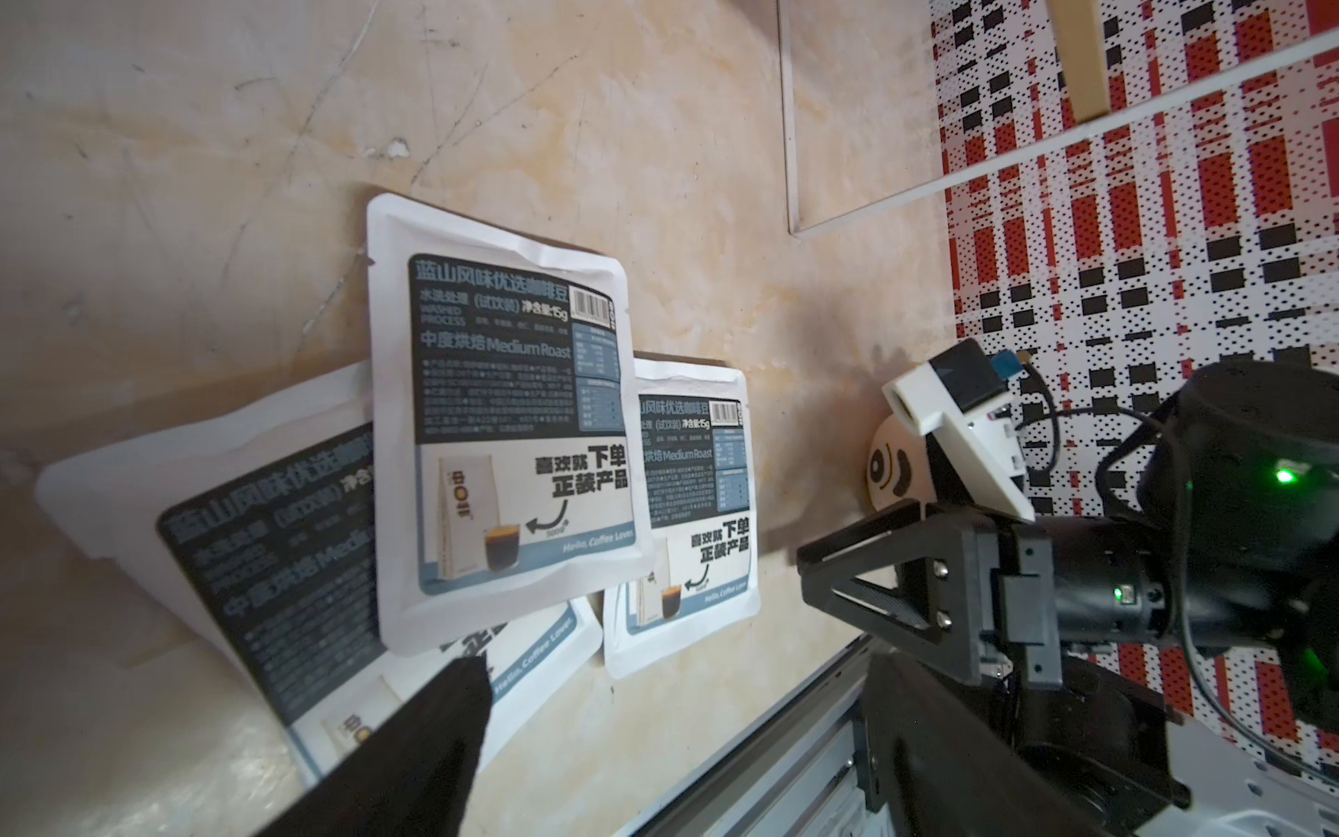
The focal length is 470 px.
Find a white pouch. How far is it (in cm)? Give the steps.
Position in the image: (513, 521)
Edge pixels: (504, 231), (515, 616)
Size in the image = sqrt((515 - 504)^2 + (616 - 231)^2) = 385 px
Real size ≈ 12.2 cm
Distance from the camera = focal length * real size / size in the image = 470 * 12.2 / 385 = 14.9 cm
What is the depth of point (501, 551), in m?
0.148
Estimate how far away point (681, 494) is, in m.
0.217
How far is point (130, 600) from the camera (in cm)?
10.8
